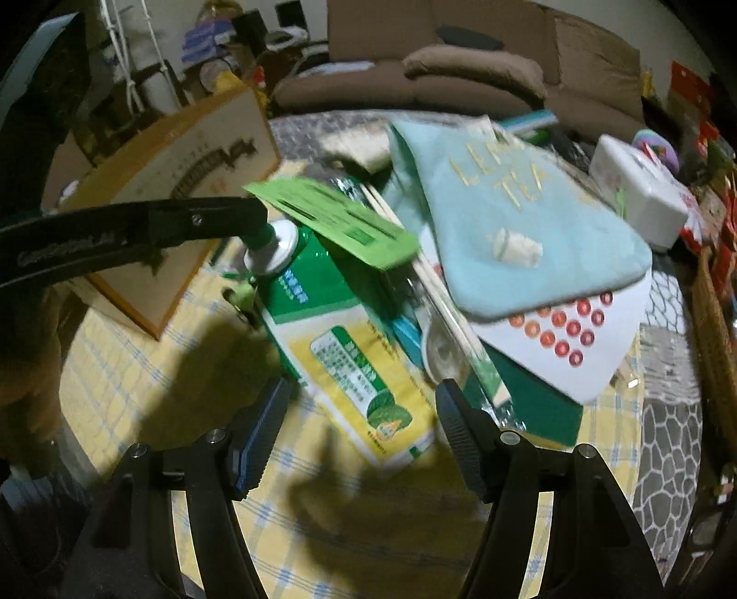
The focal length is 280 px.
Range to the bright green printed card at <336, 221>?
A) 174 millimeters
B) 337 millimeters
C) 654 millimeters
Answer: A) 174 millimeters
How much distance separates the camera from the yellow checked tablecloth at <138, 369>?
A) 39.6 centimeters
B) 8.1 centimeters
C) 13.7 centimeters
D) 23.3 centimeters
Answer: D) 23.3 centimeters
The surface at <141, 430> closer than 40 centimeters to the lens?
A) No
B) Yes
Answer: B) Yes
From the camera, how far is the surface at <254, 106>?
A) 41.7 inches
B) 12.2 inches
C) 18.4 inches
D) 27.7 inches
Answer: B) 12.2 inches
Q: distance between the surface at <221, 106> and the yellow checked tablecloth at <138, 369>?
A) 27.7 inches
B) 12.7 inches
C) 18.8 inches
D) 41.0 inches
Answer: B) 12.7 inches
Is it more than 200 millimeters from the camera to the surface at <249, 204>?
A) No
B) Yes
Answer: A) No
